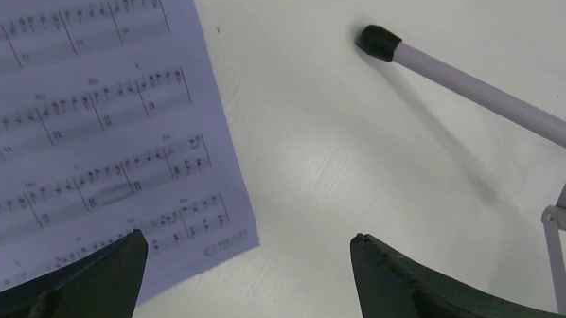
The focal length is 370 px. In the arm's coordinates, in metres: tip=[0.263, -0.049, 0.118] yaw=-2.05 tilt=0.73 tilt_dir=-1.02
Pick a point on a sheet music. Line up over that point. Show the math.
Sheet music: at (96, 138)
Where the gripper would land: (188, 185)
Error right in the picture: about -0.052 m
Error up in the picture: about 0.033 m
Picture right, in the arm's axes = (cos(yaw), sin(yaw)) = (cos(-2.05), sin(-2.05)) = (-0.461, -0.887)
Picture up, in the arm's axes = (-sin(yaw), cos(yaw)) = (0.887, -0.461)
Move = error right * picture right + error up * picture up = -0.052 * (-0.461, -0.887) + 0.033 * (0.887, -0.461) = (0.053, 0.031) m
Target = tip + move = (0.263, -0.049) + (0.053, 0.031) = (0.316, -0.018) m
Distance to move = sqrt(0.053^2 + 0.031^2) = 0.061 m
Lined up before moving (within 0.02 m)? 0.061 >= 0.02, so no
